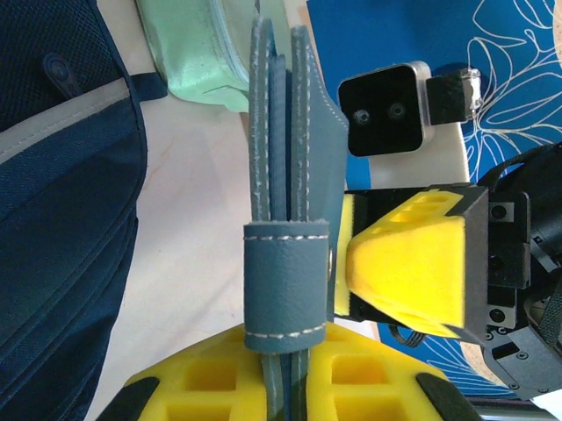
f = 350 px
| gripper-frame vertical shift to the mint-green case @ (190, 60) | up 0.050 m |
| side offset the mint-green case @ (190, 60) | left 0.101 m |
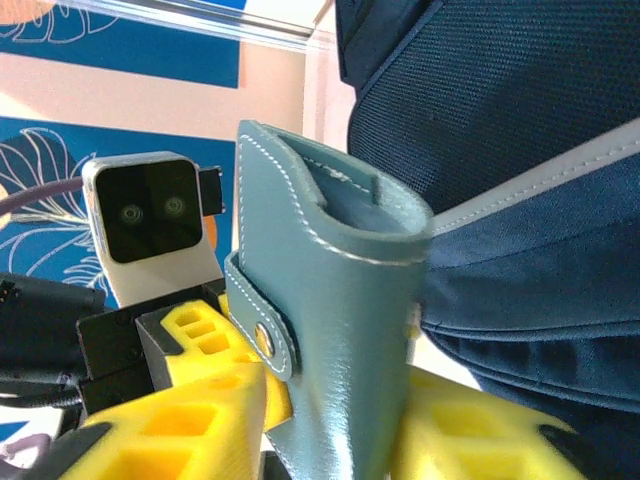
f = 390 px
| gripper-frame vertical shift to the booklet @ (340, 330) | up 0.031 m |
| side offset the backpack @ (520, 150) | right 0.079 m |
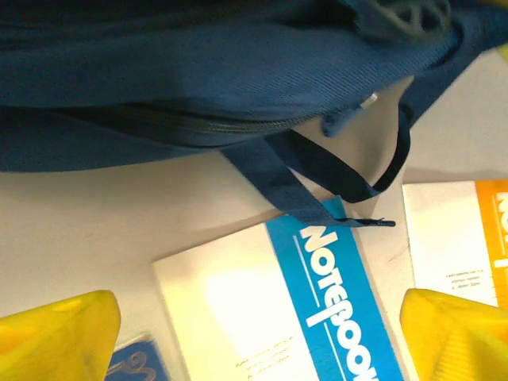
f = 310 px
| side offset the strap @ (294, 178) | right 0.021 m |
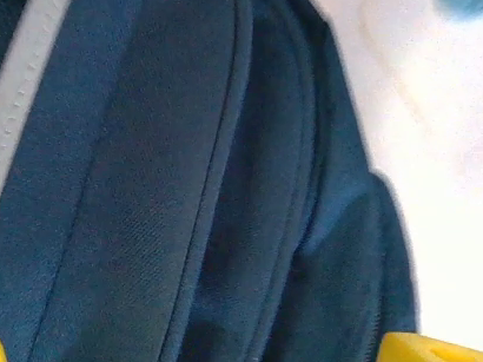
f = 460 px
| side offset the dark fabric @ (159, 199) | left 0.009 m |
